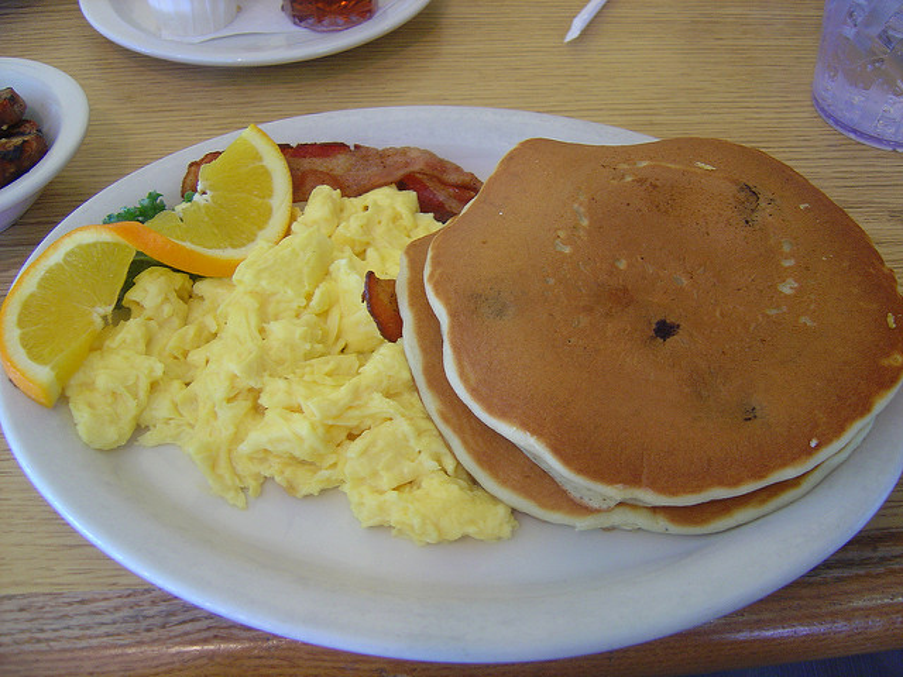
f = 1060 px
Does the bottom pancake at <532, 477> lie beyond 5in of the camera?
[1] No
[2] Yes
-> 2
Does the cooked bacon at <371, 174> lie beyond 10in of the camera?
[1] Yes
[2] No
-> 1
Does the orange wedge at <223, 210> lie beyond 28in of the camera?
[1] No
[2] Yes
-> 1
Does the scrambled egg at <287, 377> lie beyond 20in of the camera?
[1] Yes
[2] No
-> 2
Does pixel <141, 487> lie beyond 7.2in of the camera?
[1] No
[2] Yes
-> 2
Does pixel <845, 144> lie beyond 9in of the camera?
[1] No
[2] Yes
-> 2
